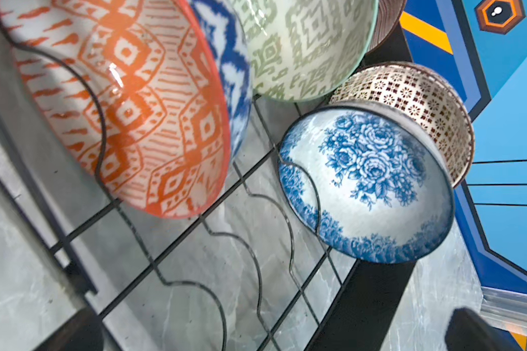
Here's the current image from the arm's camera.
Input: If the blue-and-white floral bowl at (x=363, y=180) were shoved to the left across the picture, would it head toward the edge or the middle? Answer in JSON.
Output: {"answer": "the middle"}
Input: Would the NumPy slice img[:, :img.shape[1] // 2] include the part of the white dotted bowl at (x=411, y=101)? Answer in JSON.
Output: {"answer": "no"}
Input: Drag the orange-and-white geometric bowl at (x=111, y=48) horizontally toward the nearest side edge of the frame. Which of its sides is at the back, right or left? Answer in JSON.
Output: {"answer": "right"}
